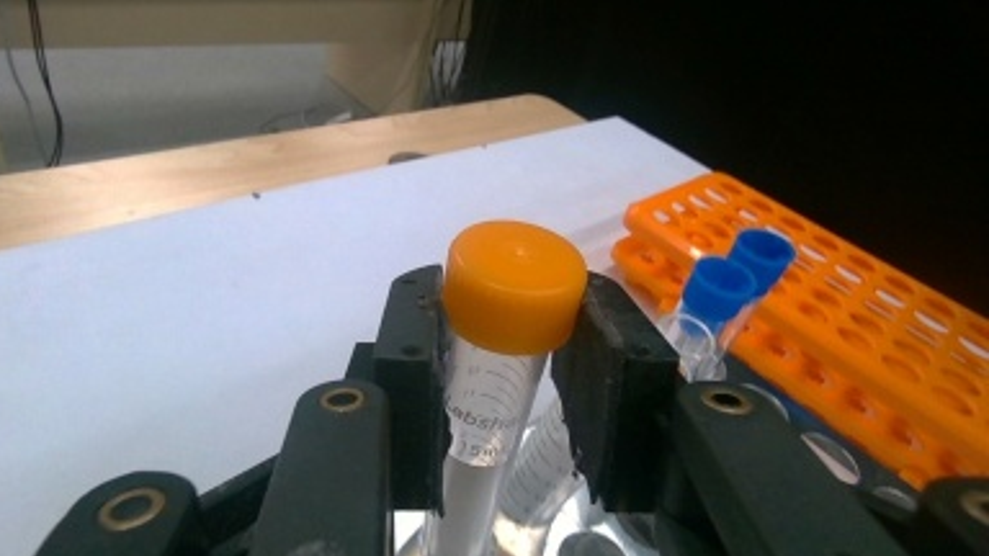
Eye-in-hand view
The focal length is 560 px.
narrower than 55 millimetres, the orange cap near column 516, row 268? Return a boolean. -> True
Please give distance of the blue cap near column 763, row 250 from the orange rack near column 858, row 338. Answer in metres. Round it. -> ~0.17 metres.
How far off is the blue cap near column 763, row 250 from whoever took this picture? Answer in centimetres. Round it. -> ~16 centimetres.
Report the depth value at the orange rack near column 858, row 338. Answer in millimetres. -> ~277 millimetres.
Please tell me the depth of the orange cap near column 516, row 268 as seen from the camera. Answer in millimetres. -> ~95 millimetres.
